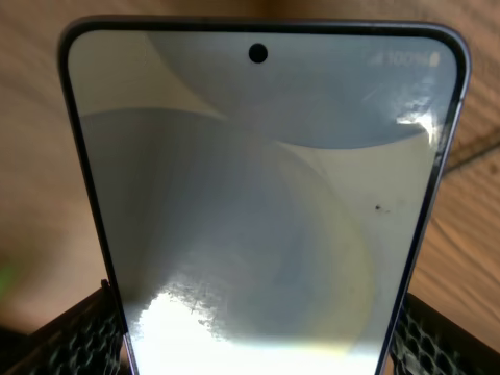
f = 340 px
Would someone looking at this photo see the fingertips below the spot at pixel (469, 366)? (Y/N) N.
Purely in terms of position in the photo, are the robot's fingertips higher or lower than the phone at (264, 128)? Lower.
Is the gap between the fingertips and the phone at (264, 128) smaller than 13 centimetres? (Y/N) Y.
